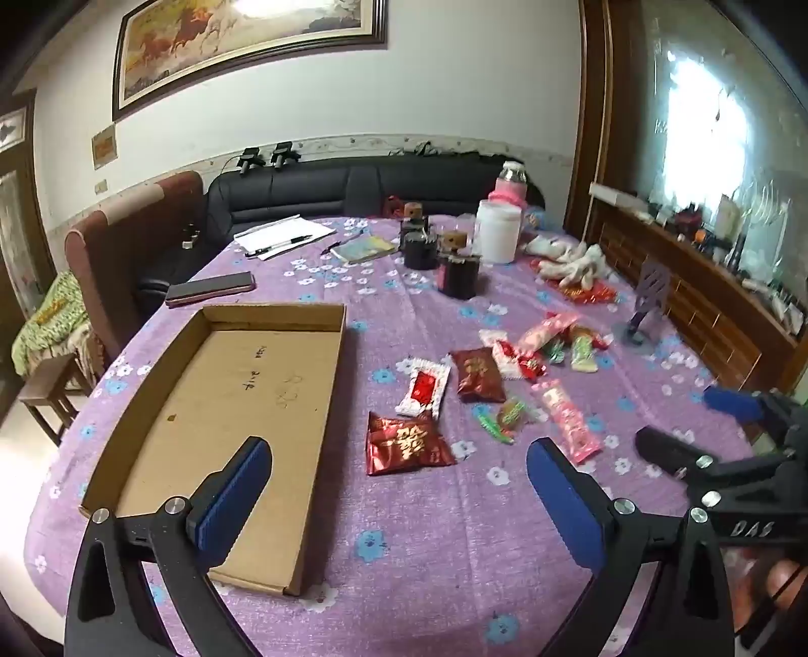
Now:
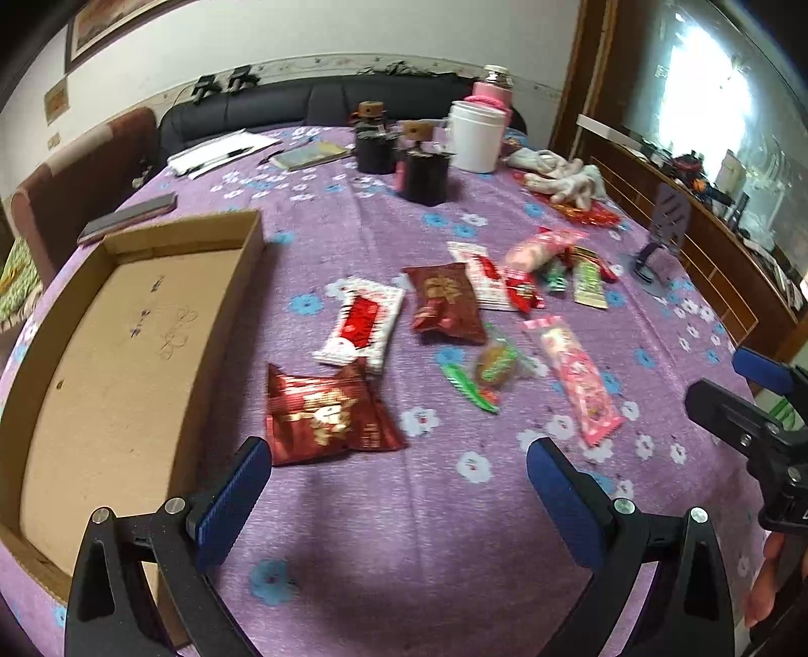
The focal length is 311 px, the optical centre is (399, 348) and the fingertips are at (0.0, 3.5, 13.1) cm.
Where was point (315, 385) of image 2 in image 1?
[402, 424]
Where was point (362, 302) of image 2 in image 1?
[423, 376]
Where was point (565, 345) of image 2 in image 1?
[558, 399]
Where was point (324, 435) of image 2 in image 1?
[408, 453]
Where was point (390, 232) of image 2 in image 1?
[437, 324]
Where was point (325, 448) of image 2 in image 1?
[408, 462]
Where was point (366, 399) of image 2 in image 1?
[432, 433]
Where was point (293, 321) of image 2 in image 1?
[376, 387]
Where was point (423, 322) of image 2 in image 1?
[464, 388]
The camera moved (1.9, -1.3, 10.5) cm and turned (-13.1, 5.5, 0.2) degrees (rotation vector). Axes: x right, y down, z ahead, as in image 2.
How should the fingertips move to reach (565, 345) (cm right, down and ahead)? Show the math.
In image 1: (558, 399)
Lens distortion: too large to triangulate
Estimated depth ~ 18.4 cm
Right of the camera ~ 11.0 cm
Down from the camera ~ -0.2 cm
Offset = (right, down, depth) - fingertips = (11.0, -0.2, 18.4) - (0.0, 3.5, 13.1) = (11.0, -3.7, 5.3) cm
Between the fingers? no
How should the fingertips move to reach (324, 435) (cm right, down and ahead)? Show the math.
In image 1: (408, 453)
Lens distortion: small
With the camera's turn undone = (408, 453) rotated by (13.1, -5.5, -0.2) degrees = (378, 378)
Disparity in y = 378 - 435 = -57 px
Pixels from centre = 378 - 348 = 30 px
Depth = (focal length * move down - pixels from centre * move ahead) / disparity = (311 * (-1.3) - 30 * 10.5) / (-57) = (-404.3 - 315) / (-57) = -719.3 / (-57) = 12.6 cm
Right of the camera ~ -3.2 cm
Down from the camera ~ 3.7 cm
Offset = (right, down, depth) - fingertips = (-3.2, 3.7, 12.6) - (0.0, 3.5, 13.1) = (-3.2, 0.2, -0.5) cm
Between the fingers? maybe
